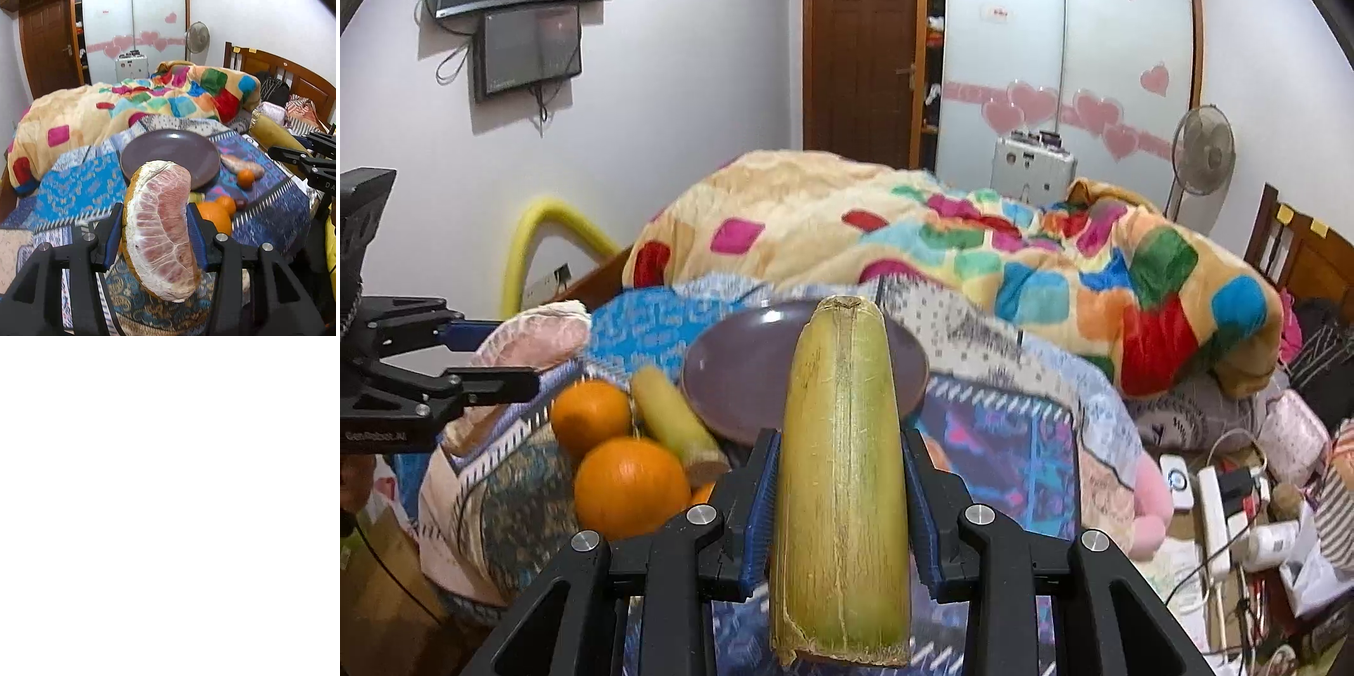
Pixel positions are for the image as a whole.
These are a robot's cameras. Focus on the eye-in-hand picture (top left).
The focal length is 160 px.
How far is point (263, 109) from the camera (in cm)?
81.0
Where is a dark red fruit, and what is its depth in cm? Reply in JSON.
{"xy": [240, 203], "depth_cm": 22.0}
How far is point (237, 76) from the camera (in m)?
0.585
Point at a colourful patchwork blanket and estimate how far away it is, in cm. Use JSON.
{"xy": [155, 98], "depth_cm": 65.7}
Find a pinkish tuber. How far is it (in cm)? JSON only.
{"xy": [240, 165], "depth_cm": 27.5}
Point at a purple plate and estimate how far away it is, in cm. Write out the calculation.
Position in the image: (155, 147)
Opposite edges: (121, 152), (220, 163)
Size in the image = √((220 − 121)² + (163 − 152)²) = 100 px
Physical size ≈ 19.5 cm
Distance from the camera = focal length × physical size / size in the image = 160 × 19.5 / 100 = 31.2 cm
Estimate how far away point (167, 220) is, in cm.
10.3
